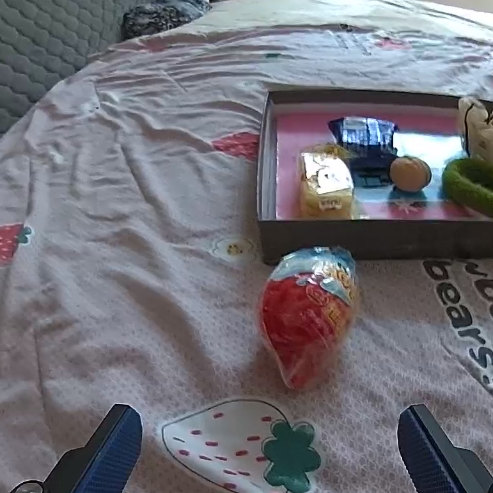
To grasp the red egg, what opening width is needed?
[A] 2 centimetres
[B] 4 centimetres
[B] 4 centimetres
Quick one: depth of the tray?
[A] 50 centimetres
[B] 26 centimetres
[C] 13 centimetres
[B] 26 centimetres
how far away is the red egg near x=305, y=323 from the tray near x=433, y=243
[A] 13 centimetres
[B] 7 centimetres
[A] 13 centimetres
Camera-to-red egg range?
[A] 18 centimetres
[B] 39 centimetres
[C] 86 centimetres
[A] 18 centimetres
